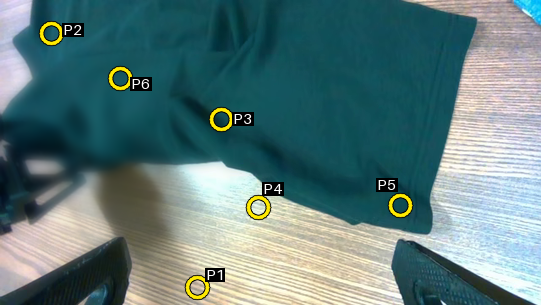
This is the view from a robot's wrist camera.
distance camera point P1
0.342 m.
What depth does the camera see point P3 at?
0.307 m.
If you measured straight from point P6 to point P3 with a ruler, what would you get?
0.150 m.
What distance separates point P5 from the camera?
0.245 m.
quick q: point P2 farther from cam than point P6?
Yep.
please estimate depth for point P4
0.304 m.
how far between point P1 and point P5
0.260 m.
